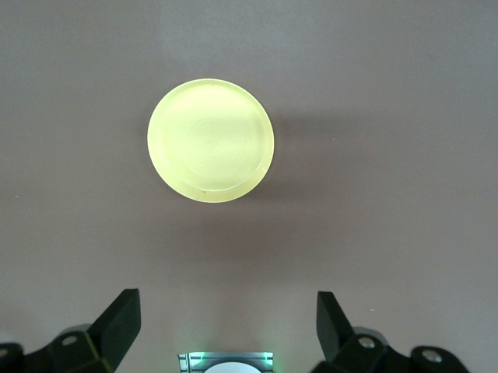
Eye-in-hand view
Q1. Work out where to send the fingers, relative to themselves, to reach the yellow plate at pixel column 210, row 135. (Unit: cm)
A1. Move the gripper 4.7 cm to the left, 10.4 cm up and 30.2 cm forward.

